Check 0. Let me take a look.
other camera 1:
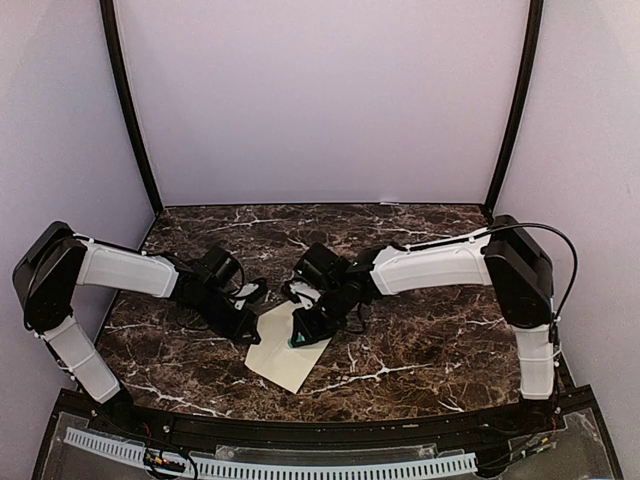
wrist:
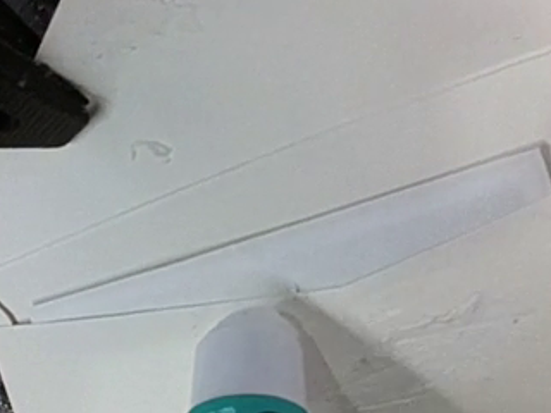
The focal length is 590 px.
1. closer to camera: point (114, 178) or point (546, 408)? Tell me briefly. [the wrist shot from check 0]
Should be point (546, 408).
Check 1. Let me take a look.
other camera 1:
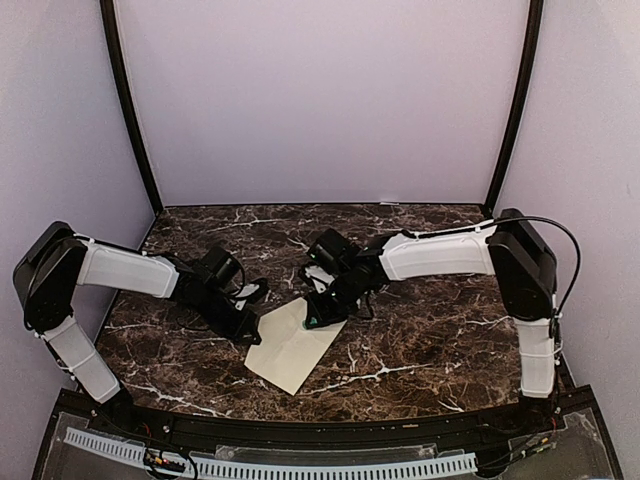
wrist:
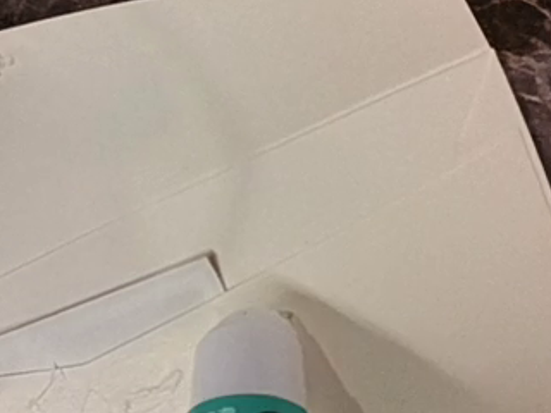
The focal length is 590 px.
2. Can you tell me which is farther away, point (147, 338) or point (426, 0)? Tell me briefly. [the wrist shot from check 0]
Point (147, 338) is the more distant one.
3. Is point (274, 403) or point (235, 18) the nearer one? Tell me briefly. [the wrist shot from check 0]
Point (274, 403) sits closer.
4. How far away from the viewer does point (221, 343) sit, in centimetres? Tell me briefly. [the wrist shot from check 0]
That's 10.4 cm.
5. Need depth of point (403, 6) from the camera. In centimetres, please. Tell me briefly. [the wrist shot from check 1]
Around 10.4 cm.
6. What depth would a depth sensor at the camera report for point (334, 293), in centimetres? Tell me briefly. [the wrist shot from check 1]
Point (334, 293) sits about 11.3 cm away.
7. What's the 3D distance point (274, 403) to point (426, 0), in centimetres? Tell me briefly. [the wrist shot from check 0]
About 7.4 cm, straight-line.
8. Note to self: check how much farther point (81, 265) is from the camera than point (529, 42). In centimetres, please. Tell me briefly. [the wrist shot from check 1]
The gap is 3.4 cm.
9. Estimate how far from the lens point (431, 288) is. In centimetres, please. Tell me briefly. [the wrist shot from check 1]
I'd estimate 10.7 cm.
